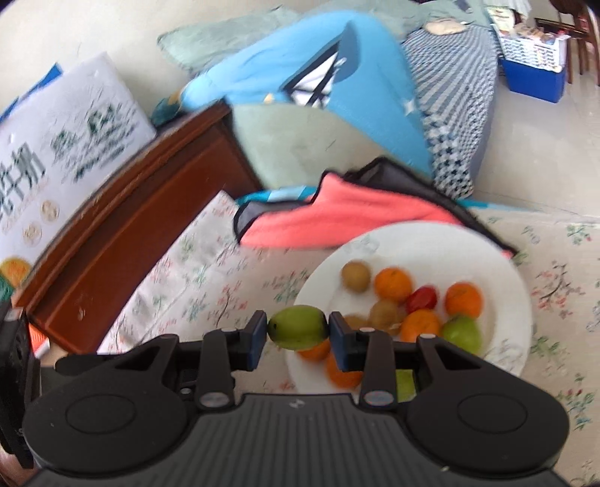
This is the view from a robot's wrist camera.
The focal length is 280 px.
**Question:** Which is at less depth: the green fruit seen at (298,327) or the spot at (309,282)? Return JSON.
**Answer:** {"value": "green fruit seen at (298,327)"}

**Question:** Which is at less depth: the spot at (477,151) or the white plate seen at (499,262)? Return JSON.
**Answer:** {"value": "white plate seen at (499,262)"}

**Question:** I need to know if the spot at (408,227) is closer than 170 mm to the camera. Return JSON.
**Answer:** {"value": false}

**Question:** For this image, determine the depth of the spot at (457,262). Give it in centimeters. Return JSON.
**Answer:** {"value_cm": 21.7}

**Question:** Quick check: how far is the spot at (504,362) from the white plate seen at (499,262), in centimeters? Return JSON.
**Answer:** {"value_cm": 8.6}

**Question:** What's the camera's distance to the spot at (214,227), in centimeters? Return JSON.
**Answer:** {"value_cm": 42.2}

